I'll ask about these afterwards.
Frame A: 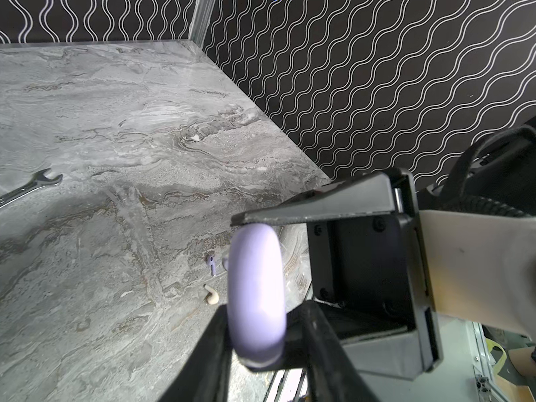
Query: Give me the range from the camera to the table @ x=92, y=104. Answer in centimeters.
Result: 43.0 cm
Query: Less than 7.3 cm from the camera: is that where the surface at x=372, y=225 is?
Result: no
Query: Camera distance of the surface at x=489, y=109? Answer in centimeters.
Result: 49.1 cm
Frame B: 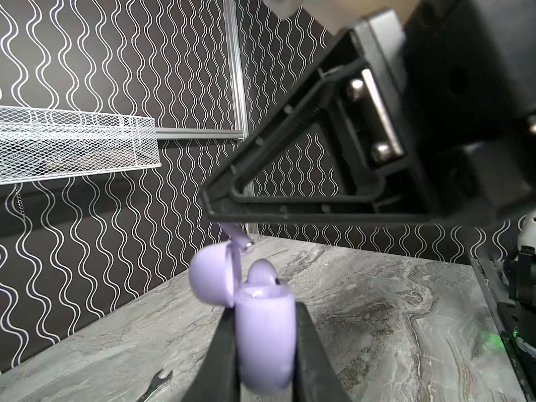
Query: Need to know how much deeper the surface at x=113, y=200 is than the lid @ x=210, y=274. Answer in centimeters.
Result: 49.7 cm
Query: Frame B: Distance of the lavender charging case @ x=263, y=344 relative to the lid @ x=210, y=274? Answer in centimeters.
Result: 2.6 cm
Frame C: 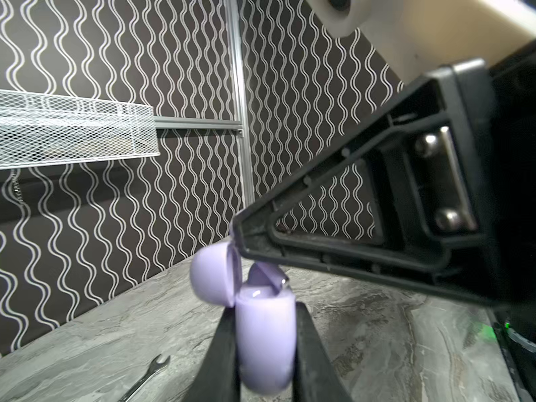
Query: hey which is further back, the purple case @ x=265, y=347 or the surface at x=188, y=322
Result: the surface at x=188, y=322
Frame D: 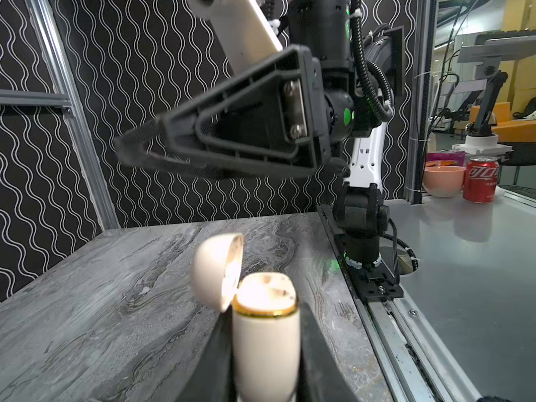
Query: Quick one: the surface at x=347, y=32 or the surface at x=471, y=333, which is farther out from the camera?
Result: the surface at x=471, y=333
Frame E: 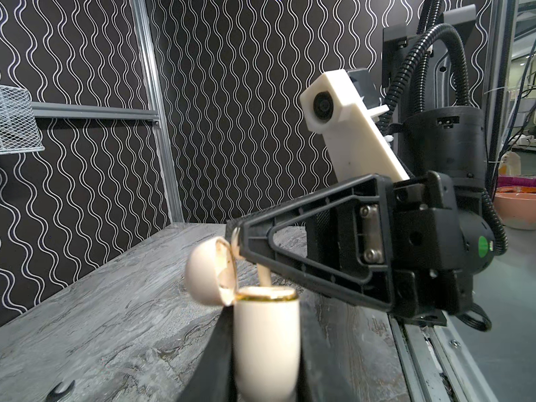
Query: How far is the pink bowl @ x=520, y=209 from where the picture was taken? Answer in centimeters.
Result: 57.6 cm
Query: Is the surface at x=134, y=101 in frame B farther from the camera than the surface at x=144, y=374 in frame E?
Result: yes
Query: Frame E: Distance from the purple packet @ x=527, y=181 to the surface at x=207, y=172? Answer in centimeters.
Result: 103.6 cm
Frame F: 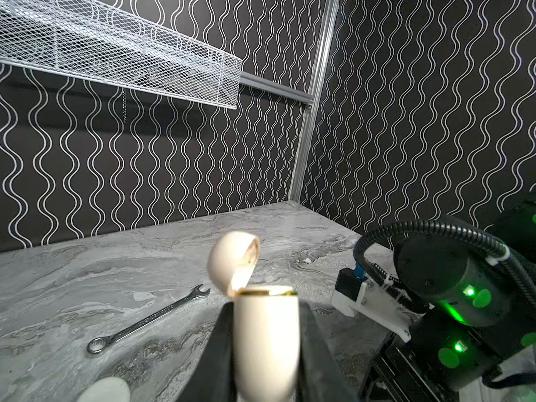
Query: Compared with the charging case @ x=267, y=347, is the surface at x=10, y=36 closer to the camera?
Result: no
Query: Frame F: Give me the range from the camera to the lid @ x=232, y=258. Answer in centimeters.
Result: 8.5 cm
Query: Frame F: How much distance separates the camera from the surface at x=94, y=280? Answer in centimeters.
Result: 39.4 cm
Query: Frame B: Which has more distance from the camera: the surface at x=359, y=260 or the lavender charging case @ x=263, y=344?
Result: the surface at x=359, y=260
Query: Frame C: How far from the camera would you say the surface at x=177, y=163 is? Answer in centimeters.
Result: 71.9 cm
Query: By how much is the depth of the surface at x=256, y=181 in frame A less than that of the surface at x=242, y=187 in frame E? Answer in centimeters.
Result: 28.4 cm
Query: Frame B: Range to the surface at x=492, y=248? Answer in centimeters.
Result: 56.8 cm
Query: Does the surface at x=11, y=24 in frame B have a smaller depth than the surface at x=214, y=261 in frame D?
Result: no
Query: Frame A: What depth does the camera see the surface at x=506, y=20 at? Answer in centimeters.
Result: 41.6 cm
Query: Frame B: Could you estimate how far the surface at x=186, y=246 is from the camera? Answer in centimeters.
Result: 75.4 cm
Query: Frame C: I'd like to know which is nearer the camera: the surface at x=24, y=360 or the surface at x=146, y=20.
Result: the surface at x=24, y=360
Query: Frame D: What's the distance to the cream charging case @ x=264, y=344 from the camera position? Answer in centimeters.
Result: 6.5 cm
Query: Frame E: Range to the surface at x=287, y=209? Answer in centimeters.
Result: 10.9 cm
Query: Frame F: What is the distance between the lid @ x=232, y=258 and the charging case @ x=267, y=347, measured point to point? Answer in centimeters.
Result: 2.9 cm
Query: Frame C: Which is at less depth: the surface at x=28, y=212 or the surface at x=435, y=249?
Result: the surface at x=435, y=249
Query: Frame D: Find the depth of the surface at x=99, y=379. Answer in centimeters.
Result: 6.8 cm
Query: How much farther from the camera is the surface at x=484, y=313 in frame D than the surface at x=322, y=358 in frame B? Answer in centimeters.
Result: 26.5 cm
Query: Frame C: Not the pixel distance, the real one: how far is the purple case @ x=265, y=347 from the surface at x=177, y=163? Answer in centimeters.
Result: 72.9 cm
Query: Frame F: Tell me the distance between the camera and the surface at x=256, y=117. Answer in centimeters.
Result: 75.5 cm
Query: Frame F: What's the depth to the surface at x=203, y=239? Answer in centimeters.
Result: 57.3 cm
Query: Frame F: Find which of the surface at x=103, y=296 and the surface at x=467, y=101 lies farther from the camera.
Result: the surface at x=467, y=101
